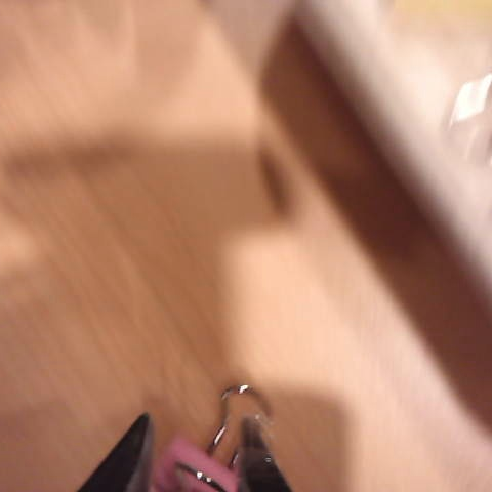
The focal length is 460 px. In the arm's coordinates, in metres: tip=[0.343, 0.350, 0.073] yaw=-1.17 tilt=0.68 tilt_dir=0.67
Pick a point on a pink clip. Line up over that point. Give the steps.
Pink clip: pixel (183, 476)
Where the gripper would land: (226, 396)
Error right in the picture ≈ -0.011 m
Error up in the picture ≈ -0.021 m
Picture right, in the arm's axes = (cos(yaw), sin(yaw)) = (cos(-1.17), sin(-1.17)) = (0.390, -0.921)
Picture up, in the arm's axes = (-sin(yaw), cos(yaw)) = (0.921, 0.390)
Move = error right × picture right + error up × picture up = -0.011 × (0.390, -0.921) + (-0.021) × (0.921, 0.390) = (-0.024, 0.002) m
Goal = tip + move = (0.343, 0.350) + (-0.024, 0.002) = (0.319, 0.352) m
Distance to move = √((-0.024)² + 0.002²) = 0.024 m
Already lined up (within 0.02 m)? 0.024 ≥ 0.02, so no
